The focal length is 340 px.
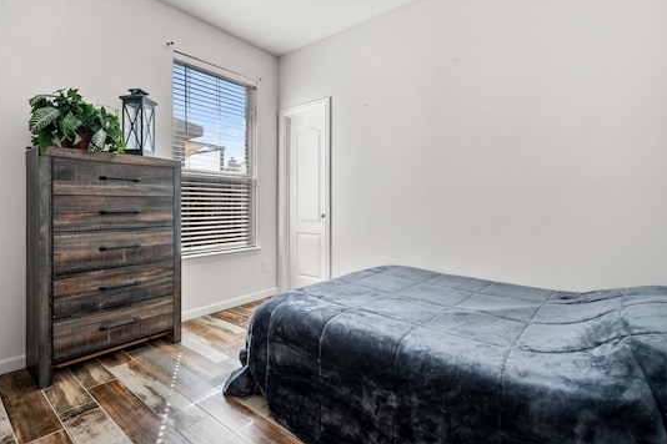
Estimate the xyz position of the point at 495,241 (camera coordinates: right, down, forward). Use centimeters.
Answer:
(114, 13, 242)

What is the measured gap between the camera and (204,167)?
3122 mm

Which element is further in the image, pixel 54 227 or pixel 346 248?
pixel 346 248

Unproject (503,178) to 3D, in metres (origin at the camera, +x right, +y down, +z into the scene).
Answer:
(1.19, -0.30, 2.37)

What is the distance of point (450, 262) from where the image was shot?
263 centimetres

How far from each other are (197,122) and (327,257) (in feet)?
5.77

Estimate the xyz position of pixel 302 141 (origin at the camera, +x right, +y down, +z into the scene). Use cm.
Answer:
(-32, -86, 356)

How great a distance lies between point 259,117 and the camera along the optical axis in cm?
354

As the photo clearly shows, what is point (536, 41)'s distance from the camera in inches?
86.5

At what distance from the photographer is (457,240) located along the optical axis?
8.49 feet

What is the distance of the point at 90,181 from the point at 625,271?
317 centimetres

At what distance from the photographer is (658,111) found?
1853 mm

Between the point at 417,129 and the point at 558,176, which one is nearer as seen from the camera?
the point at 558,176

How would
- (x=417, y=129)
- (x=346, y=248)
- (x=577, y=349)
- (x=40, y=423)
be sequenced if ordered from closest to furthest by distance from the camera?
(x=577, y=349) < (x=40, y=423) < (x=417, y=129) < (x=346, y=248)

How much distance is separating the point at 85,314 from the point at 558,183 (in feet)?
9.90

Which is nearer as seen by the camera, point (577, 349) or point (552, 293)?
point (577, 349)

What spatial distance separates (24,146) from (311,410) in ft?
7.61

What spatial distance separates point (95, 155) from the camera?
78.9 inches

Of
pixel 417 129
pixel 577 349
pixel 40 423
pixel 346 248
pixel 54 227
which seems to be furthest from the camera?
pixel 346 248

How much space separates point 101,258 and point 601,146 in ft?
10.1

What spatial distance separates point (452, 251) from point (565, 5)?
174 cm

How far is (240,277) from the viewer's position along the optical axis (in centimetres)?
342

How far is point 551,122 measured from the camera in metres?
2.17
